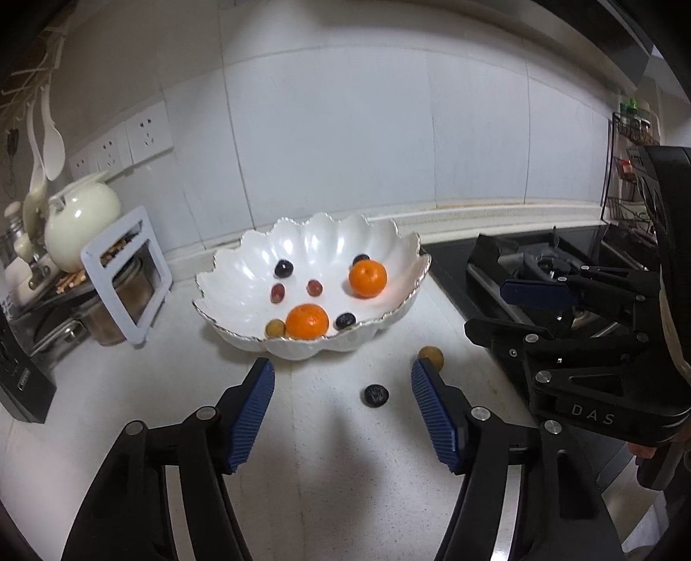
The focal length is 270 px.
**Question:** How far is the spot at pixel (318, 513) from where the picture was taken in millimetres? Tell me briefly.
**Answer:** The spot at pixel (318, 513) sits about 147mm away.

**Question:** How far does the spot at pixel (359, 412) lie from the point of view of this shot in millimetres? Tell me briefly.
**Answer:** Somewhere near 219mm.

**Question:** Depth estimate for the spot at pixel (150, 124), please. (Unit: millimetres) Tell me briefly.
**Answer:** It's 287mm away.

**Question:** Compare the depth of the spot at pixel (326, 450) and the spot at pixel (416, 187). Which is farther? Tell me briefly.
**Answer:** That would be the spot at pixel (416, 187).

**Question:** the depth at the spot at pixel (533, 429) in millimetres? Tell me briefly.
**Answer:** 63mm, roughly.

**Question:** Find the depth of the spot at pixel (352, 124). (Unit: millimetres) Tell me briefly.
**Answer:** The spot at pixel (352, 124) sits about 366mm away.

